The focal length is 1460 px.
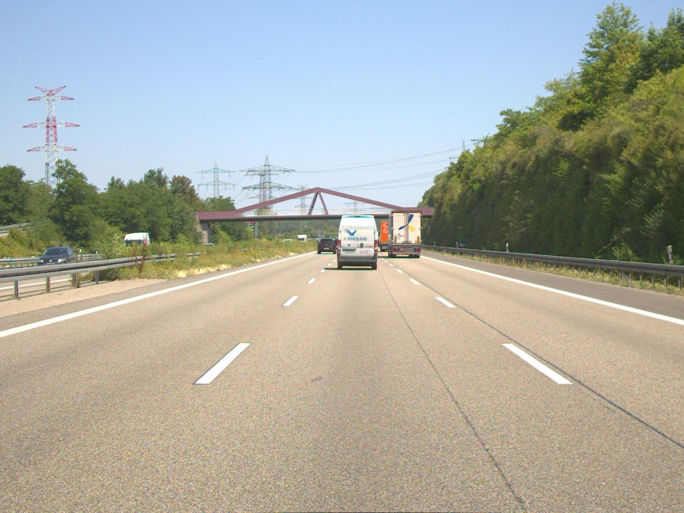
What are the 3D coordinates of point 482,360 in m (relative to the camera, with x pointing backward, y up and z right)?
(-18.49, -1.30, 1.78)

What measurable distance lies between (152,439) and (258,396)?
123 inches

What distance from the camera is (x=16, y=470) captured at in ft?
31.7

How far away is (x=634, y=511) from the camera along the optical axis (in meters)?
8.26

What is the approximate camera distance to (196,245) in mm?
72023

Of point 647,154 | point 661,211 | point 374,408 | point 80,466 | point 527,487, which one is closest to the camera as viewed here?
point 527,487

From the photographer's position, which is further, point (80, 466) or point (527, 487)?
point (80, 466)

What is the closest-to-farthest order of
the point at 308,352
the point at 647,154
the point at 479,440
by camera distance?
the point at 479,440
the point at 308,352
the point at 647,154

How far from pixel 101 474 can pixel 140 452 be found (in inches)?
36.0

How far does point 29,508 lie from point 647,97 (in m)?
68.8

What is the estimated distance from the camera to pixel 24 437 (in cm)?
1118

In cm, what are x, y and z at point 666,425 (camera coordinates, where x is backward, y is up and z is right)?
(-1216, -140, 270)

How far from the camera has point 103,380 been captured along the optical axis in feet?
51.4

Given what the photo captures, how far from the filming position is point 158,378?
15857mm

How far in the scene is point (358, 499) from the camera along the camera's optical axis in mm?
8613

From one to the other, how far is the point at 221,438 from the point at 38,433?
1.43 meters

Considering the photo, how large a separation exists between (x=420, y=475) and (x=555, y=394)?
5240 millimetres

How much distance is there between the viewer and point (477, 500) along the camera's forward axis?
8575mm

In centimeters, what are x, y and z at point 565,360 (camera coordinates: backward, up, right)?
(-1851, -131, 283)

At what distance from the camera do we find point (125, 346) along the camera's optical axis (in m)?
20.5

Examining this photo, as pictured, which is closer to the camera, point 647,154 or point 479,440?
point 479,440

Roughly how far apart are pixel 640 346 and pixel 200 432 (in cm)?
1103

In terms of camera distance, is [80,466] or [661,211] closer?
[80,466]
